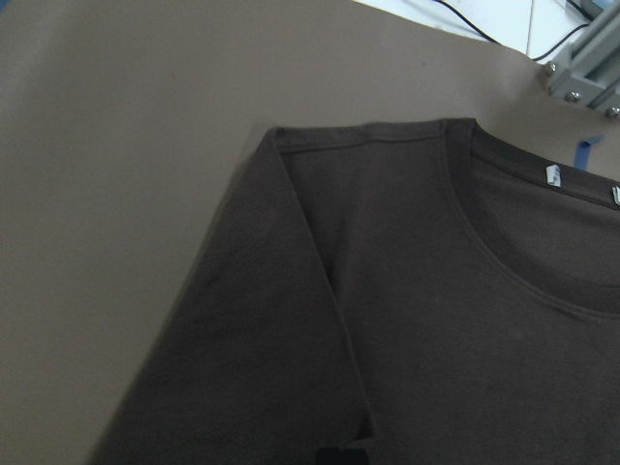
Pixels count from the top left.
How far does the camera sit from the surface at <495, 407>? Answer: 24.5cm
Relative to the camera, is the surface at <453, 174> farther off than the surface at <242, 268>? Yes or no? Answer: yes
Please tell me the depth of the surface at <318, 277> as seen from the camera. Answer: 25.4cm
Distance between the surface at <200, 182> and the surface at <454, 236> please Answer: 15.7cm
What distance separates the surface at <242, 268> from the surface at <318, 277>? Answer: 4.3cm
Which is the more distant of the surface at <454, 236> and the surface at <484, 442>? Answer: the surface at <454, 236>
